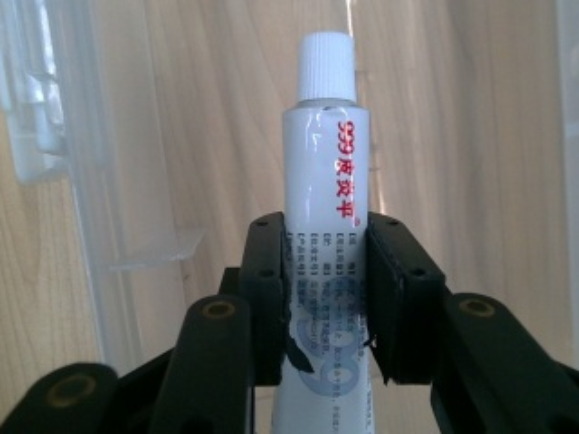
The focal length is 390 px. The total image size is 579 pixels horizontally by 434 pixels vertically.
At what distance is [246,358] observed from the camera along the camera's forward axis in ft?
0.195

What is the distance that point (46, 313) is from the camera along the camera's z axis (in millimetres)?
183

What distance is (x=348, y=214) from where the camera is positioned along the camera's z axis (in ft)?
0.307

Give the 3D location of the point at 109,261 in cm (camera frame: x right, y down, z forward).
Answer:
(-8.5, 2.1, 18.6)

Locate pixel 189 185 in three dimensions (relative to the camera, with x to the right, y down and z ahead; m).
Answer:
(-0.048, -0.015, 0.190)

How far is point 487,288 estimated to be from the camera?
0.218 metres

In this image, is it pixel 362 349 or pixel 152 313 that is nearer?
pixel 362 349

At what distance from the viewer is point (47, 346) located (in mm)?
185

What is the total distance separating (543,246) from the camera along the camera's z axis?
221 mm

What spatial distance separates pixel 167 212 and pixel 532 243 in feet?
0.652

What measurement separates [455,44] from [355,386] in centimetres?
18.4

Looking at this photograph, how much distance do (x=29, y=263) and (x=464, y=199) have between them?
21.8 cm

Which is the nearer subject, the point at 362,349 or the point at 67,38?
the point at 362,349

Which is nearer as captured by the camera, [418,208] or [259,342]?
[259,342]

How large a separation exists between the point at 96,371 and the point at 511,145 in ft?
0.731

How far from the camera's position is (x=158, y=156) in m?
0.186

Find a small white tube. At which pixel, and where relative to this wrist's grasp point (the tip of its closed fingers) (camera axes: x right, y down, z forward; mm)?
[324,163], offset (-1, -19, -20)

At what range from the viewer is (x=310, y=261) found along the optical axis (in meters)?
0.094
